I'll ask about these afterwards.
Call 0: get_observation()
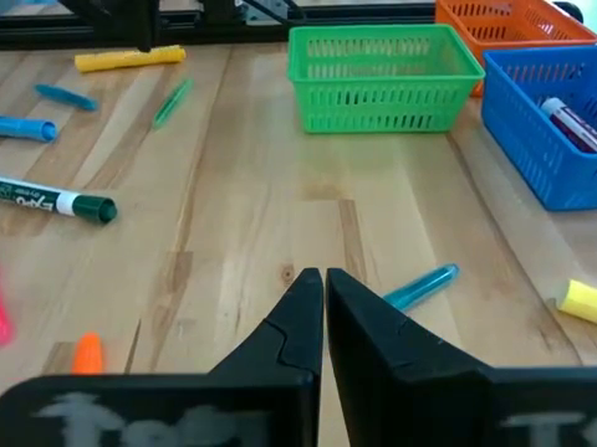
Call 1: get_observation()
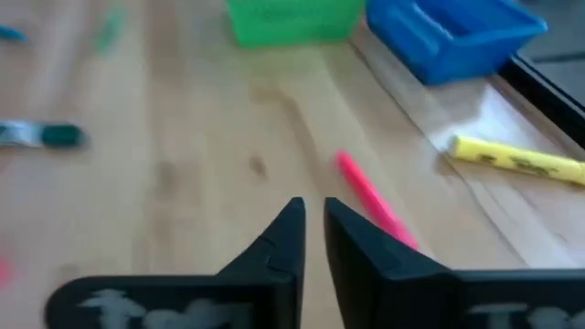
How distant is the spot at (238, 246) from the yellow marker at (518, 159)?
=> 21.7 centimeters
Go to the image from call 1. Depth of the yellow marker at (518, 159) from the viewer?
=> 22.5 centimeters
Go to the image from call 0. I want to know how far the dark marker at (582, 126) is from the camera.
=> 32.4 centimeters
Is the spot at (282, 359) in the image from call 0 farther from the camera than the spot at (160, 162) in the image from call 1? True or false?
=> false
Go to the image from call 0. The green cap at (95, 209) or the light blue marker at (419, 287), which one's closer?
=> the light blue marker
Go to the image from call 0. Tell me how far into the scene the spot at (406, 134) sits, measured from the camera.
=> 35.4 centimeters
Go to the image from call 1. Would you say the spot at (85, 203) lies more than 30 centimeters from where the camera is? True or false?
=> false
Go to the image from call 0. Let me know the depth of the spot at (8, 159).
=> 33.7 centimeters
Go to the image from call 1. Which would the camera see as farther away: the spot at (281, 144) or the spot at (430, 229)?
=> the spot at (281, 144)
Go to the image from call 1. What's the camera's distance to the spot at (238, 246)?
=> 18.3 centimeters
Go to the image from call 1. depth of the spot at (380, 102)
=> 27.6 centimeters
